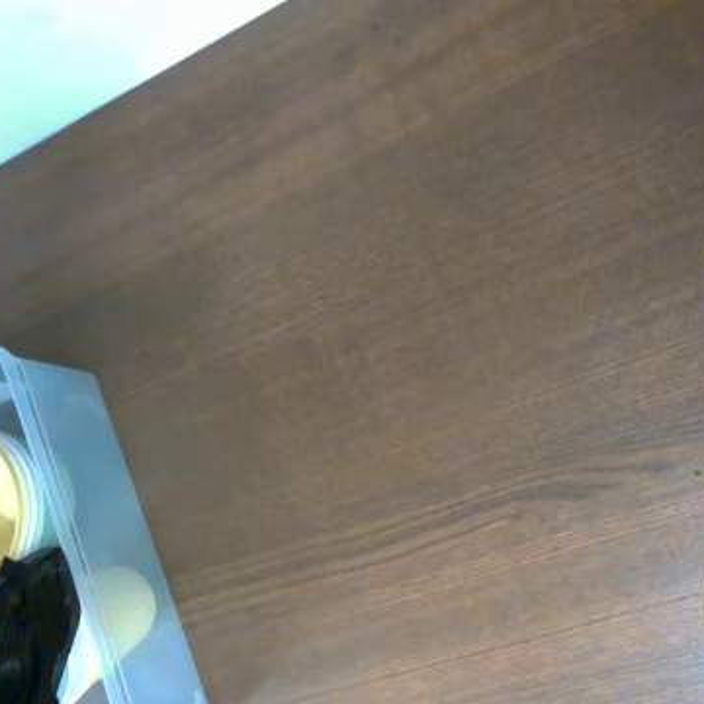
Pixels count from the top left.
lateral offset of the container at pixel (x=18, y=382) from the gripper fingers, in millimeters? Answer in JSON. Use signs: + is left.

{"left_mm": 237}

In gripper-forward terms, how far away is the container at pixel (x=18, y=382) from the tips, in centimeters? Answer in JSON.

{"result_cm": 29}

